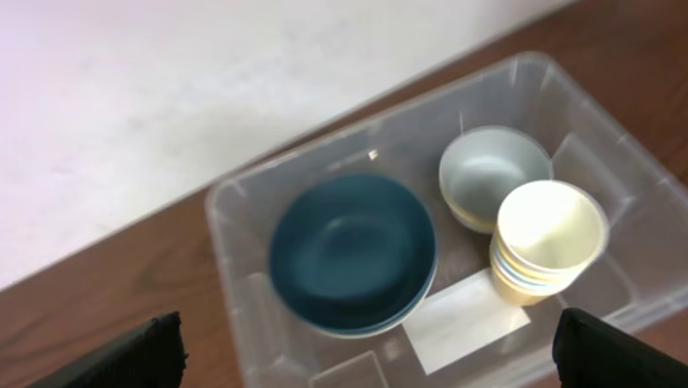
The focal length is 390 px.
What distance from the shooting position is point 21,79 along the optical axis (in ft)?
1.225

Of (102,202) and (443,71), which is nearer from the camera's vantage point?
(102,202)

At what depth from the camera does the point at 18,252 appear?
526 mm

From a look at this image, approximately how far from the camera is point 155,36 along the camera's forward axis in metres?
0.394

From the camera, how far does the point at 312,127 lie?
0.588m

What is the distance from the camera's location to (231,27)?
1.373 ft

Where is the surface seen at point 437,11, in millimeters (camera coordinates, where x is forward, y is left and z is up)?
(520, -127, 247)

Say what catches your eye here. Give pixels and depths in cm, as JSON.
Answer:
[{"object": "pale grey-blue bowl", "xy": [490, 173], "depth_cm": 46.6}, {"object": "white rectangular label", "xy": [466, 322], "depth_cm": 41.1}, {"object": "dark blue bowl", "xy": [352, 252], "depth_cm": 42.8}]

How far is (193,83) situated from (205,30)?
0.065 metres

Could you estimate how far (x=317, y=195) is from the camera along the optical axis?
42.6cm

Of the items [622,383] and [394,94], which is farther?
[394,94]

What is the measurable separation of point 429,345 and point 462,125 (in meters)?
0.255

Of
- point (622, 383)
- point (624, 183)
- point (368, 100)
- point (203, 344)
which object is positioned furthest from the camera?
point (368, 100)

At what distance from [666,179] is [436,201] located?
236 mm

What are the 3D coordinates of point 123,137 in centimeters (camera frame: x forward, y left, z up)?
(46.4, 25.8, 6.6)

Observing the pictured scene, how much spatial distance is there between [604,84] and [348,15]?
1.217ft

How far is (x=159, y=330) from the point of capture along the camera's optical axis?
8.6 cm

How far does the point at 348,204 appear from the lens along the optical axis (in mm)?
441
